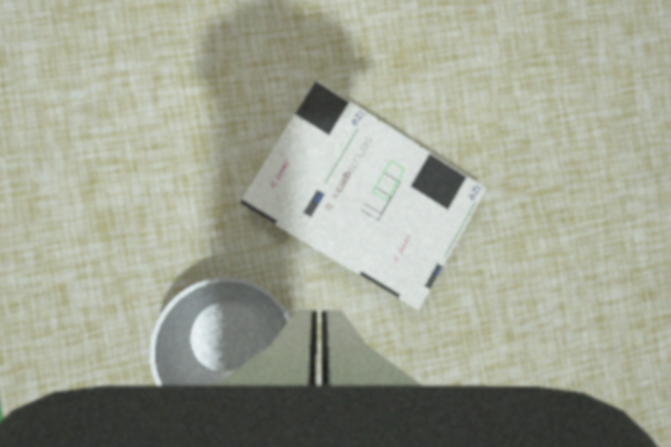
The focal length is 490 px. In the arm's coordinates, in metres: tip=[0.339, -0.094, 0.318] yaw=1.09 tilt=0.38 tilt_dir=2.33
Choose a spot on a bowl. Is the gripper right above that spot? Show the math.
Bowl: pixel (213, 332)
Where the gripper would land: (274, 223)
Offset right in the image ≈ -0.050 m
Offset up in the image ≈ -0.087 m
Image right, in the arm's axes = (cos(yaw), sin(yaw)) = (cos(1.09), sin(1.09)) = (0.462, 0.887)
Image up, in the arm's axes = (-sin(yaw), cos(yaw)) = (-0.887, 0.462)
Move = offset right × image right + offset up × image up = -0.050 × (0.462, 0.887) + (-0.087) × (-0.887, 0.462) = (0.054, -0.085) m
New position = tip + move = (0.339, -0.094) + (0.054, -0.085) = (0.393, -0.179) m
Length of the move = √(0.054² + (-0.085)²) = 0.101 m
Lined up (within 0.02 m)? 0.101 ≥ 0.02, so no
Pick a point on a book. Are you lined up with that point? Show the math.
Book: pixel (364, 194)
Where the gripper would land: (274, 223)
Offset right in the image ≈ 0.072 m
Offset up in the image ≈ 0.025 m
Image right, in the arm's axes = (cos(yaw), sin(yaw)) = (cos(1.09), sin(1.09)) = (0.462, 0.887)
Image up, in the arm's axes = (-sin(yaw), cos(yaw)) = (-0.887, 0.462)
Move = offset right × image right + offset up × image up = 0.072 × (0.462, 0.887) + 0.025 × (-0.887, 0.462) = (0.011, 0.075) m
New position = tip + move = (0.339, -0.094) + (0.011, 0.075) = (0.350, -0.019) m
Length of the move = √(0.011² + 0.075²) = 0.076 m
Lined up (within 0.02 m)? 0.076 ≥ 0.02, so no
